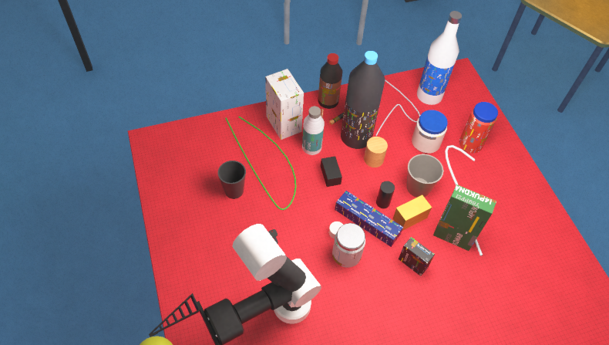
line length the cup at pixel (423,173) to the box at pixel (331,171): 24 cm
the cup at pixel (423,173) range from camera: 151 cm
camera-nearest of the bottle at pixel (330,82) and pixel (324,329): pixel (324,329)
real distance the bottle at pixel (330,82) to pixel (260,74): 137 cm
measured distance pixel (324,329) to pixel (308,86): 173 cm
pixel (180,113) depth (from camera): 271 cm
Euclidean pixel (150,71)–pixel (175,171): 150 cm
